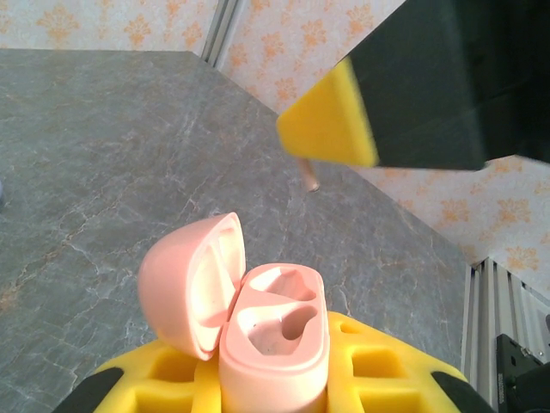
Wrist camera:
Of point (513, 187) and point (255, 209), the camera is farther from point (513, 187).
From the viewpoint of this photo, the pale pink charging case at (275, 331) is 71mm away.
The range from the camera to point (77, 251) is 286mm.
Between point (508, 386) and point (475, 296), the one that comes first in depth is point (508, 386).
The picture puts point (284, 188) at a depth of 506mm.
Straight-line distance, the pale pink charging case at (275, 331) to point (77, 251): 272mm.
